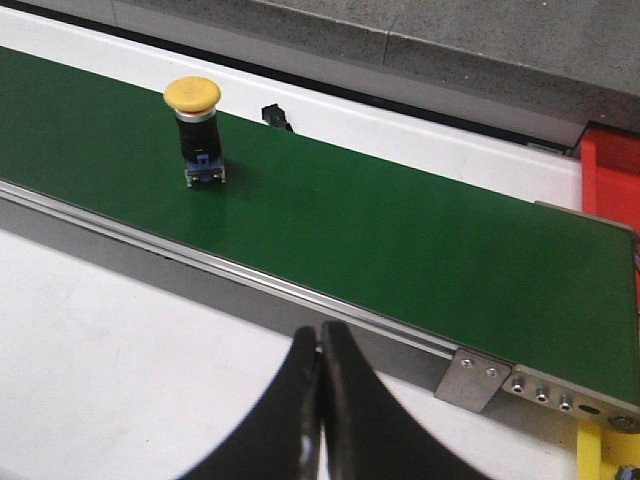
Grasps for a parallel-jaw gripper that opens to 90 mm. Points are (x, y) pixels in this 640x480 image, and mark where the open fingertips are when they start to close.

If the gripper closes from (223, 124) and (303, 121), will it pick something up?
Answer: No

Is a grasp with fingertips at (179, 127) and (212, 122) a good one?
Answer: No

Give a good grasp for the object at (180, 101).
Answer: [[154, 132], [239, 125]]

